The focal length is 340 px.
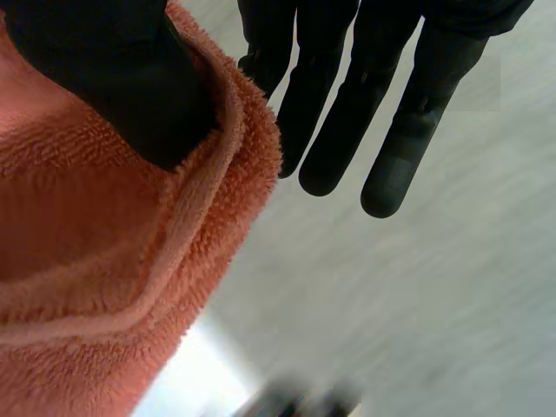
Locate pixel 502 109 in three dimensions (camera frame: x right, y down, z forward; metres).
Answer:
(0.335, -0.142, 0.499)

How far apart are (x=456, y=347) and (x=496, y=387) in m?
0.09

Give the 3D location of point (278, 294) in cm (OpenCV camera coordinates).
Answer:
(0.6, 15.5, 59.4)

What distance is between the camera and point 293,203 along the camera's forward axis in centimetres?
56.6

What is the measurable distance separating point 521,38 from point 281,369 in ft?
2.11

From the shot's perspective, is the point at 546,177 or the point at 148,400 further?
the point at 546,177

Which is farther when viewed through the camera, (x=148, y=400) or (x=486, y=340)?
(x=486, y=340)

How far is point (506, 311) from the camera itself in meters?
0.54

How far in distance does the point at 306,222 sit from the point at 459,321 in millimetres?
298

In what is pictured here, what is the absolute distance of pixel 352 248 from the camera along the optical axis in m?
0.56

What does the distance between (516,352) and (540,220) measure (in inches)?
8.62

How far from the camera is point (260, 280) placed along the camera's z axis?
59.5cm

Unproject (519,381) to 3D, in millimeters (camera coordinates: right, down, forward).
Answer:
(401, 288, 555)

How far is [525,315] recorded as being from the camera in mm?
538

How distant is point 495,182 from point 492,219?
56mm

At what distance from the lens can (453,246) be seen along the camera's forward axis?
53.9 centimetres

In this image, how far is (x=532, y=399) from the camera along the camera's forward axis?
0.56 meters

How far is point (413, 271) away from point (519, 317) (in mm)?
180

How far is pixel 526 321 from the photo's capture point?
1.769 ft

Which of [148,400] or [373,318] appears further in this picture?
[373,318]

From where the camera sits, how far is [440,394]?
57.9cm
